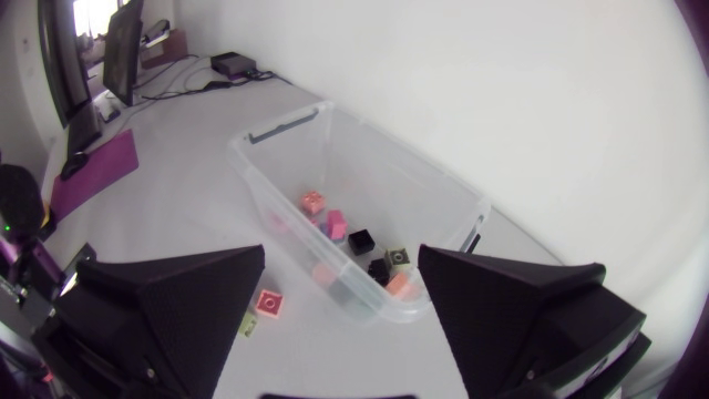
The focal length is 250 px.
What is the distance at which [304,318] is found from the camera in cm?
31.2

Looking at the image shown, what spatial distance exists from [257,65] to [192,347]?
3.633 feet

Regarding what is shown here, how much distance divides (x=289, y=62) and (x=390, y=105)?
42.9 cm

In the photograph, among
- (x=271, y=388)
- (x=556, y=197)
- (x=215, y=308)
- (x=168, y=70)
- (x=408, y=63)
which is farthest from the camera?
(x=168, y=70)

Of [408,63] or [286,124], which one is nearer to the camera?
[286,124]

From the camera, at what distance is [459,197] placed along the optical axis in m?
0.29

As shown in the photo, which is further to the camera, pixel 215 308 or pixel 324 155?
pixel 324 155

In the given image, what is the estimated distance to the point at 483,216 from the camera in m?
0.25

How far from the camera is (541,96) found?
339mm

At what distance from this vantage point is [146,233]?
0.36m

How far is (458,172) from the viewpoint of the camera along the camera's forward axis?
559 millimetres

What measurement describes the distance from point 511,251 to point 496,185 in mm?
152

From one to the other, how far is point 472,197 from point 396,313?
6.85 inches

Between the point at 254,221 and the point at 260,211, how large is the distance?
6.9cm

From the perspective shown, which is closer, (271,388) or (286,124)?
(271,388)

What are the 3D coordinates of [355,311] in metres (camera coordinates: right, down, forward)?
(0.015, 0.174, 0.320)

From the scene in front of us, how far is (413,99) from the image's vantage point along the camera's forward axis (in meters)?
0.55

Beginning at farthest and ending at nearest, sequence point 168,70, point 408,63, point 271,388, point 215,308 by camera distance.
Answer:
point 168,70 → point 408,63 → point 271,388 → point 215,308

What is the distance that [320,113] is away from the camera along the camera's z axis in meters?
0.37

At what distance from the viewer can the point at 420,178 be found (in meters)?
0.32

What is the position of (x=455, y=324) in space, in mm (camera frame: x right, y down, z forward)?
(41, 51, 77)

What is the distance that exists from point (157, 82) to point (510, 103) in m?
1.28

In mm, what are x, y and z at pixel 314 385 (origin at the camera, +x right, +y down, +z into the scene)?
(-39, 252, 246)
